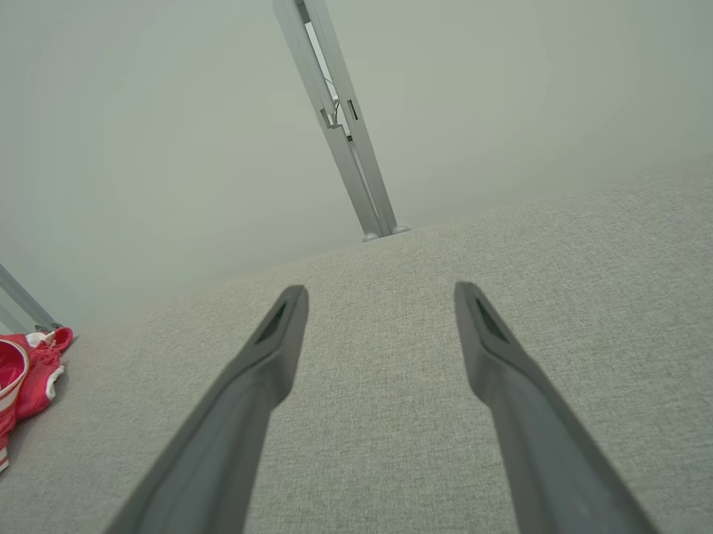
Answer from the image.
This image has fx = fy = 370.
What's the z-distance of the spot at pixel column 559, row 62 from the camera? I need it in centimetres. Use a full sentence.
Answer:
The spot at pixel column 559, row 62 lies at roughly 57.2cm from the camera.
Estimate how far from the lens the spot at pixel column 24, row 503 is. I need it in centimetres. Use a full sentence.
Answer:
The spot at pixel column 24, row 503 appears at a camera distance of 28.8cm.
How far does the spot at pixel column 321, row 135 lie from the point of view of this shot? I need it in centimetres. Use a full sentence.
Answer:
The spot at pixel column 321, row 135 has a depth from the camera of 68.7cm.
Give me the range from the camera to the spot at pixel column 672, row 297. I need it in centimetres. Use a full sentence.
Answer:
From where the picture was taken, the spot at pixel column 672, row 297 is about 23.2cm away.
Relative to the camera, is the spot at pixel column 705, row 240 farther off than the spot at pixel column 493, row 339? Write 1 for yes and 0 for no.
Answer:
1
Say whether the spot at pixel column 94, row 475 is located less than 50cm from the camera that shot this. Write 1 for yes and 0 for no.
Answer:
1
how far apart the spot at pixel column 24, row 503 and the spot at pixel column 94, row 475
I need it in centimetres. Use a full sentence.
Answer:
In the real scene, the spot at pixel column 24, row 503 and the spot at pixel column 94, row 475 are separated by 7.1cm, point to point.
